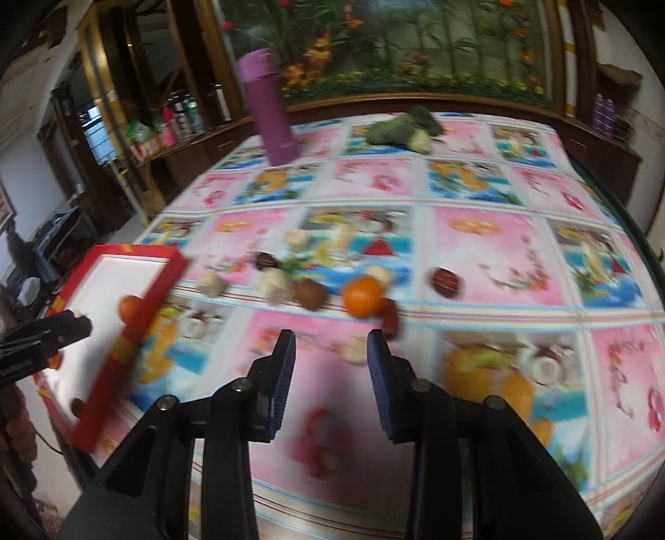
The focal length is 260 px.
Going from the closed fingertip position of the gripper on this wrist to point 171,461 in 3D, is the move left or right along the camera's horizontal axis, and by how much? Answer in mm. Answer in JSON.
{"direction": "left", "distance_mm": 41}

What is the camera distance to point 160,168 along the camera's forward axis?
63.90 inches

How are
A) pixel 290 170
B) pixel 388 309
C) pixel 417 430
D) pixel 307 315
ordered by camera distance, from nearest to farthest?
pixel 417 430
pixel 388 309
pixel 307 315
pixel 290 170

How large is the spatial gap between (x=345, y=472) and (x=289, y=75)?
4.816 feet

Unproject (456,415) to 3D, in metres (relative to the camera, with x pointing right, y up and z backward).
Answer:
(0.039, -0.044, -0.063)

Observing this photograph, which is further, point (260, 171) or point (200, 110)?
point (200, 110)

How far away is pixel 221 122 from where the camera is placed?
1334mm

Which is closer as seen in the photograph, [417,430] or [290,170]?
[417,430]

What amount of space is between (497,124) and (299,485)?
60.7 centimetres

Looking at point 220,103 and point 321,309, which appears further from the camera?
point 220,103

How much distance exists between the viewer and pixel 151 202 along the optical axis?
1773mm

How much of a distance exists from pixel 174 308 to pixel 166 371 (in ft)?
0.252

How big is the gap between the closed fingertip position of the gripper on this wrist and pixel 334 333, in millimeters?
52

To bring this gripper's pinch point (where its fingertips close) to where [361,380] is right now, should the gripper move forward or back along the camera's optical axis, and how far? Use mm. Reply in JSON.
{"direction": "forward", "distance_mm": 23}

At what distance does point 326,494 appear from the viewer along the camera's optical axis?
4.06 inches

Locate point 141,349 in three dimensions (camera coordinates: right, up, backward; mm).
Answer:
(-190, -76, -200)

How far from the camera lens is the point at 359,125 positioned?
0.470m

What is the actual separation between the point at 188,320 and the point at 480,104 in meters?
1.319

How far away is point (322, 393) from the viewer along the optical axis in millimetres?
150

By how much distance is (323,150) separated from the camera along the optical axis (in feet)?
1.488

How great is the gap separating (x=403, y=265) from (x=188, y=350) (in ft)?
0.657

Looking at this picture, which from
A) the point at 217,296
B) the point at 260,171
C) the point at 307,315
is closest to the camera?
the point at 307,315

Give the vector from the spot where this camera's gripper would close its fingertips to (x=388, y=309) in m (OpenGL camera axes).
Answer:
(0.039, 0.013, -0.039)

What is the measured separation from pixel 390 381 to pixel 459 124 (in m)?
0.512

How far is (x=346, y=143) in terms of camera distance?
45.4cm

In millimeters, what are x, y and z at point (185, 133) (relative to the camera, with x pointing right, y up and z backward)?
(-994, 976, -1373)

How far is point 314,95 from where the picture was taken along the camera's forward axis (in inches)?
42.81
